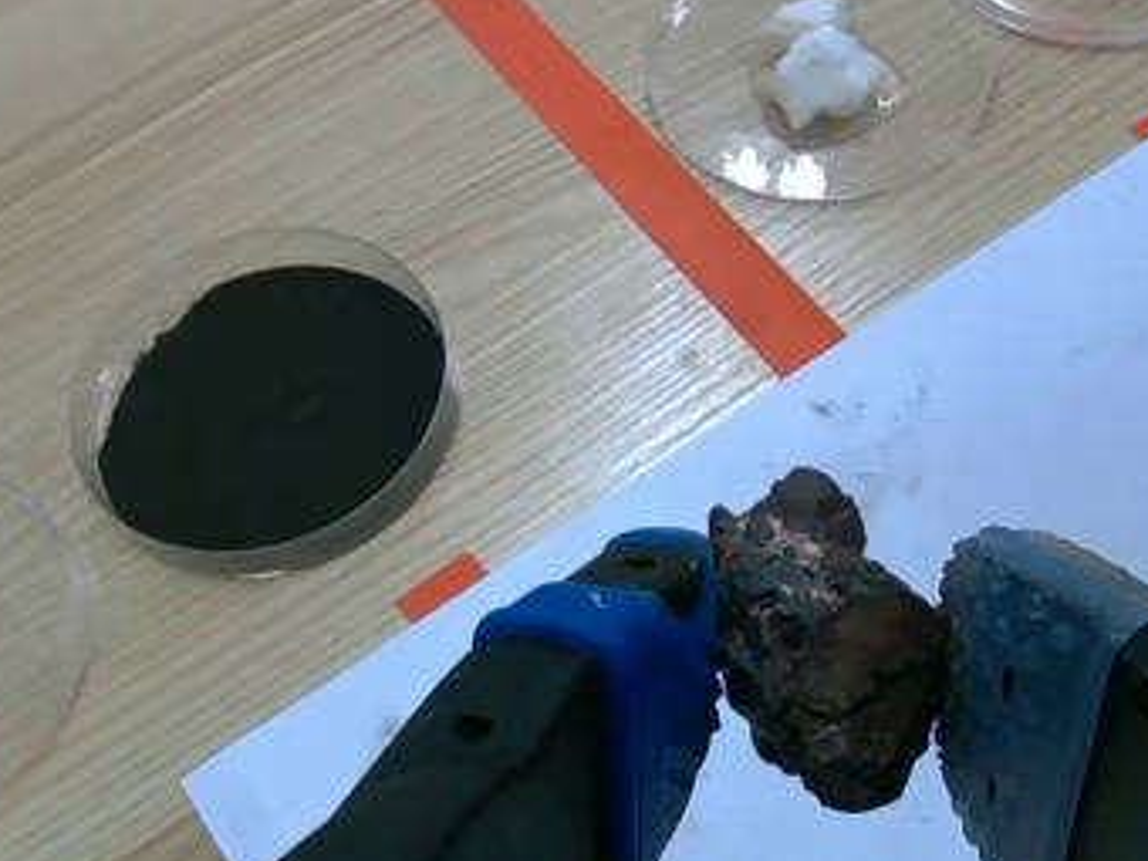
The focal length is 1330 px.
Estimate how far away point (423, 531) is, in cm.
29.9
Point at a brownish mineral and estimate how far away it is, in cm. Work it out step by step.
Position in the image: (828, 643)
Edges: (751, 511), (905, 781)
Size in pixels = √((905 - 751)² + (781 - 511)²) = 311 px
True size ≈ 3.0 cm
Distance = focal length × true size / size in pixels = 1330 × 3.0 / 311 = 12.8 cm
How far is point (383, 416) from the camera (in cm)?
30.6
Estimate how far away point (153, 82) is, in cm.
36.0
